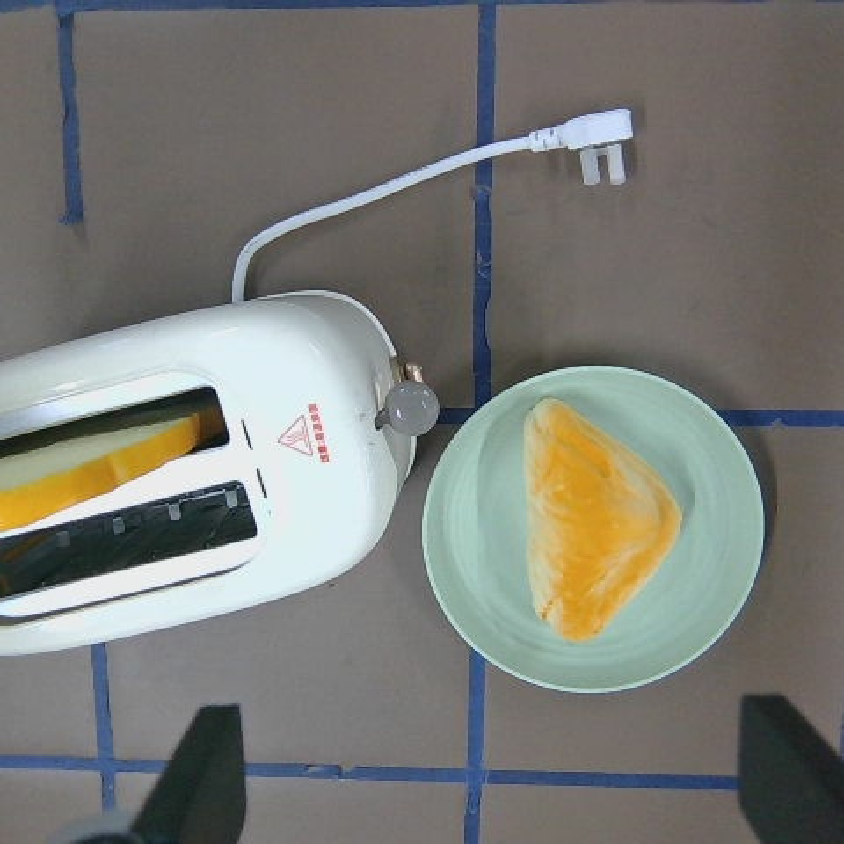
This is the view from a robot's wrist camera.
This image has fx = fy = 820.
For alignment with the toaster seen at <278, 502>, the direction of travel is left.
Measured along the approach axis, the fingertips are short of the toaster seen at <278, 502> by 18.6 centimetres.
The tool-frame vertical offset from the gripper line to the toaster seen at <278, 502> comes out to 0.3 centimetres up.
